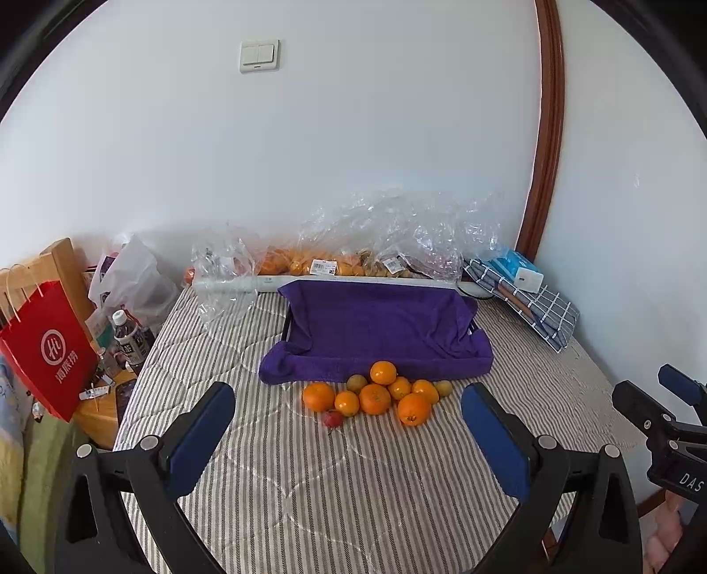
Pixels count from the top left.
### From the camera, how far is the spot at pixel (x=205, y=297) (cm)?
43.3

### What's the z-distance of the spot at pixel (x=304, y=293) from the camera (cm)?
50.7

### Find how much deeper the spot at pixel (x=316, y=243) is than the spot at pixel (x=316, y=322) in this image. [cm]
15.0

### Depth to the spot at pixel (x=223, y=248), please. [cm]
45.8

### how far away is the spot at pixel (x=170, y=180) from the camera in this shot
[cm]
51.1

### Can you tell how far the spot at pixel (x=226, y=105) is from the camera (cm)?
44.1

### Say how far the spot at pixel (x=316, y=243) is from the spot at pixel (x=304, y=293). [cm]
16.5

